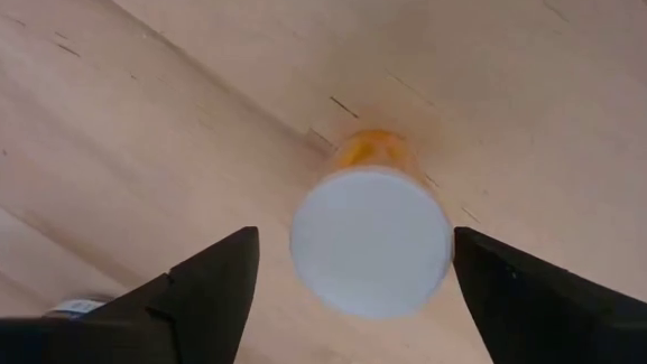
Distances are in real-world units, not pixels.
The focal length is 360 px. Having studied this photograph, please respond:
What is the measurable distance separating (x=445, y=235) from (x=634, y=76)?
0.10 metres

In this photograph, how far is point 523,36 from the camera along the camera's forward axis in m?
0.13

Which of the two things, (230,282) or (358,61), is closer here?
(230,282)

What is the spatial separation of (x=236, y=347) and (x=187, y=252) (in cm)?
11.7

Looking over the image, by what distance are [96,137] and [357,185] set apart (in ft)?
0.49

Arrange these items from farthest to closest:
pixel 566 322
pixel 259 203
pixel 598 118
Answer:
pixel 259 203 → pixel 598 118 → pixel 566 322

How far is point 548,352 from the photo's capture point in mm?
68

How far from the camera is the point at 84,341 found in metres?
0.04

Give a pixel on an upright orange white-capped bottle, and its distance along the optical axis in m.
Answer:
[370, 238], 0.098 m

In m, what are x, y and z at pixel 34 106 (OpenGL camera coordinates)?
(-0.143, 0.037, -0.178)

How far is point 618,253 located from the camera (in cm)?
15.6

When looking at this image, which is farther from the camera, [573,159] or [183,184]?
[183,184]

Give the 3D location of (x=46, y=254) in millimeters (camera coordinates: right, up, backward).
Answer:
(-162, -43, -212)

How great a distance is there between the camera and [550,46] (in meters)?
0.13

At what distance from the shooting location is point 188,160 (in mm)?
175

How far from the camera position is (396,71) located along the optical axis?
0.476ft

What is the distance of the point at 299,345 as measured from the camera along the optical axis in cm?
20.4

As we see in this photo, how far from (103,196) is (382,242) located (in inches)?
6.35
